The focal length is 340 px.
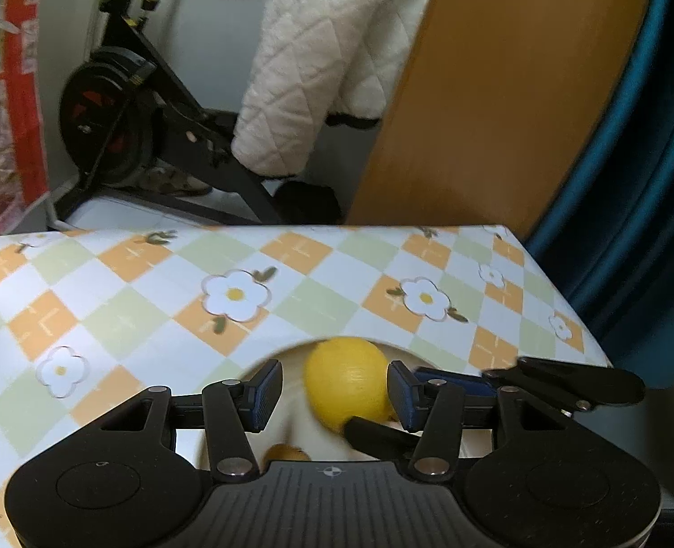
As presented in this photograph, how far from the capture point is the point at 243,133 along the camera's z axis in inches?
23.74

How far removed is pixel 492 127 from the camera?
42.2cm

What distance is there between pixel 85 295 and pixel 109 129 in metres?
0.89

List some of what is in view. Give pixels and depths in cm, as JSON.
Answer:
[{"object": "lemon", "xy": [347, 384], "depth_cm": 17.3}]

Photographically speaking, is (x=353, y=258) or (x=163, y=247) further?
(x=353, y=258)

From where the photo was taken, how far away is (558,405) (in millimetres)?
127

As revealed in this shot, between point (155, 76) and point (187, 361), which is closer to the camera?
point (187, 361)

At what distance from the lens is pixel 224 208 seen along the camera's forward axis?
3.703 feet

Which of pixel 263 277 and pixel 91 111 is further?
pixel 91 111

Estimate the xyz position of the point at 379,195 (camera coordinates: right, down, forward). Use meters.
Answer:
(0.069, -0.130, 0.539)

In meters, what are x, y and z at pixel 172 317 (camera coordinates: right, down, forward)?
(-0.126, 0.033, 0.233)

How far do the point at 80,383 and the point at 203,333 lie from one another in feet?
0.34

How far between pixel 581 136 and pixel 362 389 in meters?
0.52

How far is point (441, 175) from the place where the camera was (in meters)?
0.49

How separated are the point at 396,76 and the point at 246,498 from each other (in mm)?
676

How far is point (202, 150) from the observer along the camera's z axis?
84.2 cm

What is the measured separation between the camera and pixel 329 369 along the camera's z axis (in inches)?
7.15

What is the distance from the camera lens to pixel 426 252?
0.38 m
